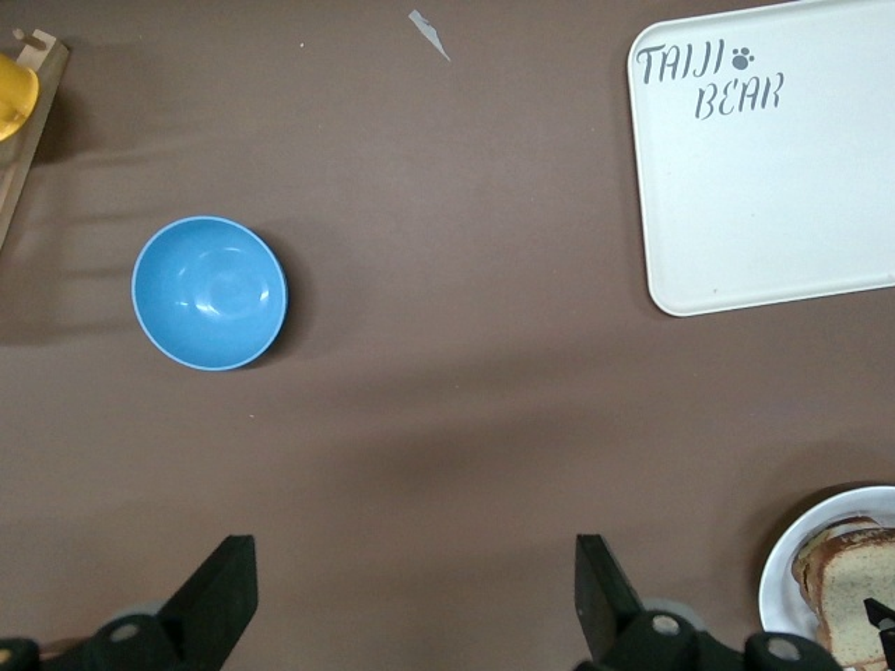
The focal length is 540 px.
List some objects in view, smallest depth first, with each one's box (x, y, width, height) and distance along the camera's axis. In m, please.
wooden rack: [0, 29, 69, 217]; 0.467 m
white paper scrap: [408, 10, 42, 52]; 0.484 m
white tray: [628, 0, 267, 316]; 0.498 m
bread slice: [793, 519, 102, 152]; 0.501 m
blue bowl: [131, 215, 157, 155]; 0.510 m
white plate: [758, 486, 137, 154]; 0.554 m

